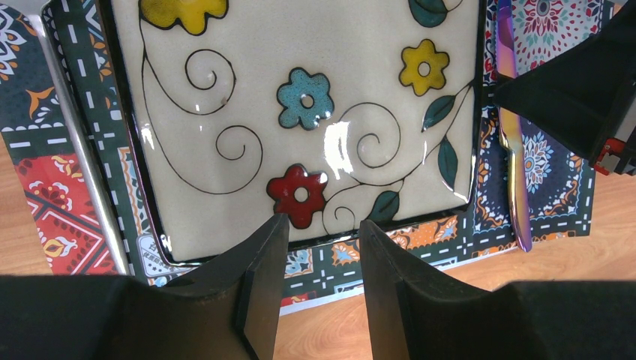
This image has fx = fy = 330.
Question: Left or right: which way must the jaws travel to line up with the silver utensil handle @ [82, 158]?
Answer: left

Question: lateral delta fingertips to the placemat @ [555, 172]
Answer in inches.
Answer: right: 7.6 inches

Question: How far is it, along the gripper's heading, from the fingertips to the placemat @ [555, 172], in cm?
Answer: around 10.2 centimeters

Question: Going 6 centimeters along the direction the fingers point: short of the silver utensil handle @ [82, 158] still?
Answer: no

